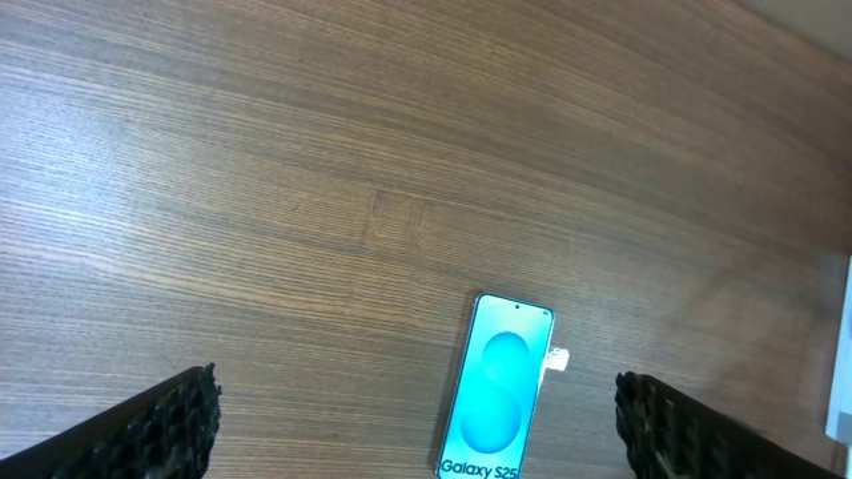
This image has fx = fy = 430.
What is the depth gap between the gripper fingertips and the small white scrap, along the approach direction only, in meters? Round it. 0.21 m.
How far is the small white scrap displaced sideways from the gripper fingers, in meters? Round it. Right by 0.11 m.
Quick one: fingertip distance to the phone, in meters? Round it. 0.26 m.
